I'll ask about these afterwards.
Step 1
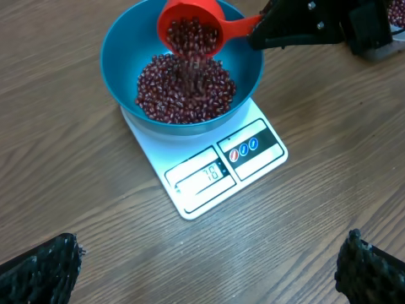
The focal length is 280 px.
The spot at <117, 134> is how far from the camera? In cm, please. about 36 centimetres
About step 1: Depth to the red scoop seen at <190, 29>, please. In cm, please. about 26 centimetres
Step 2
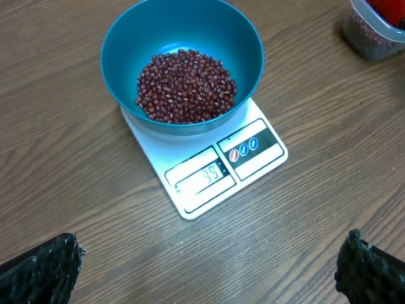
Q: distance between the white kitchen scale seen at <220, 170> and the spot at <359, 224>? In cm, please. about 18 centimetres
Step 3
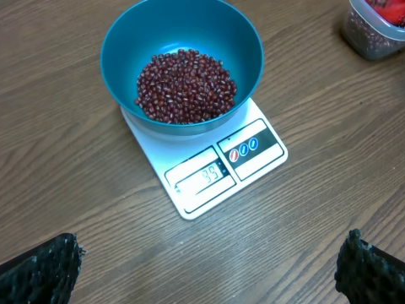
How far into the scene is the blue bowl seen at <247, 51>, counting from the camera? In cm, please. about 32 centimetres
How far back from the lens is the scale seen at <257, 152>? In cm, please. about 34 centimetres
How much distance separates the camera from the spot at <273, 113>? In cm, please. about 37 centimetres
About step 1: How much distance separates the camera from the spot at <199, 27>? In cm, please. about 25 centimetres
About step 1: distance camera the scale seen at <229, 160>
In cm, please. about 33 centimetres
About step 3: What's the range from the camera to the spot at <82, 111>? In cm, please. about 37 centimetres
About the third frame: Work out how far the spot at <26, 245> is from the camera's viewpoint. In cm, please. about 31 centimetres
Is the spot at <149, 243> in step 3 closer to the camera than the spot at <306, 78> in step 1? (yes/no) yes
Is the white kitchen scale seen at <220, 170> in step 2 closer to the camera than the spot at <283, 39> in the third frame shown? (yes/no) yes
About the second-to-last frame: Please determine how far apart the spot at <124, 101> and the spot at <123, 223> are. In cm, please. about 14 centimetres
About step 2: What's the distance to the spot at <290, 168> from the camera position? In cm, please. about 35 centimetres
